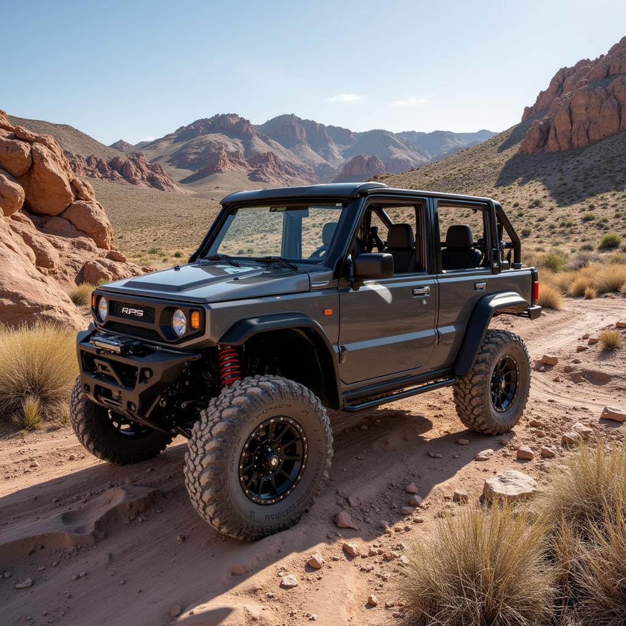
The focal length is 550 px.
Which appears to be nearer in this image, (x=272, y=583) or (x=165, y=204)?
(x=272, y=583)

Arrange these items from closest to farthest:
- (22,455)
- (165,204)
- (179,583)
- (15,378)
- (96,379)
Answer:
1. (179,583)
2. (96,379)
3. (22,455)
4. (15,378)
5. (165,204)

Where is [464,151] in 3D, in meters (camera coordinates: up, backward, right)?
(20.33, -69.06, 19.10)

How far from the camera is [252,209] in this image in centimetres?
480

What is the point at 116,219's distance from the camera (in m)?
52.5

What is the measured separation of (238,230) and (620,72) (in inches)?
2903

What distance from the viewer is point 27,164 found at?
48.0 feet

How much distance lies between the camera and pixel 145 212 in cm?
5859

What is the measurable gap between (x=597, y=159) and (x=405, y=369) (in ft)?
166

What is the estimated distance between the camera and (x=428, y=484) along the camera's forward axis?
14.0 feet

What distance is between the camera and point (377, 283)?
4234 millimetres

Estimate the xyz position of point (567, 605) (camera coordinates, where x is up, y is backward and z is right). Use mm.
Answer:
(-1443, -2709, 1256)

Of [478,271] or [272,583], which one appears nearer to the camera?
[272,583]

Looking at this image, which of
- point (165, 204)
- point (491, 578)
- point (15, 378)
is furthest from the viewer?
point (165, 204)

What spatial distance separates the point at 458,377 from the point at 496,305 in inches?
30.6

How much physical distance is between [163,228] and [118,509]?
45466mm

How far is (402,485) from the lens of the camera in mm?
4254

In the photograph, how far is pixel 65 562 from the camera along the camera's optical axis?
3467 millimetres

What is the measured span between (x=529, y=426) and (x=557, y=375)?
2.03 m

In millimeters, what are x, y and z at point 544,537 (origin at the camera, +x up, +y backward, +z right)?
(-1248, -3053, 1289)

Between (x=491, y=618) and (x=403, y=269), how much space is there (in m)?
2.95

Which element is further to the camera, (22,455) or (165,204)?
(165,204)

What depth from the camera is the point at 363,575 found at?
10.4ft
